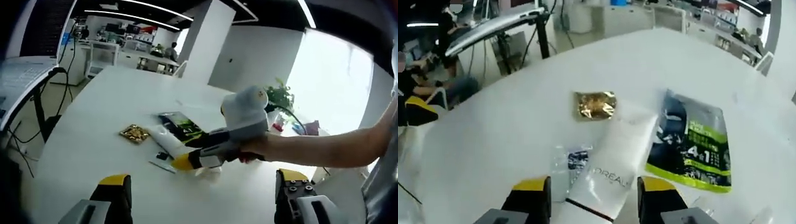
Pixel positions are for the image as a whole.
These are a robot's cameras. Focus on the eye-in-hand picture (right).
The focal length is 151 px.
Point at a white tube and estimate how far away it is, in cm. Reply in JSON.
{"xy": [607, 185], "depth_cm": 10.7}
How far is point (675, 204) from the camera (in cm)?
6.6
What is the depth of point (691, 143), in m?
0.158
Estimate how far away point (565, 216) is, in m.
0.088
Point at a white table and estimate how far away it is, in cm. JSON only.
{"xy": [512, 125], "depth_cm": 19.7}
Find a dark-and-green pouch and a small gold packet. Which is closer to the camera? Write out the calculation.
Dark-and-green pouch: at (693, 143), depth: about 15.9 cm
Small gold packet: at (595, 104), depth: about 22.0 cm
Compare the depths: 15.9 < 22.0
Closer: dark-and-green pouch
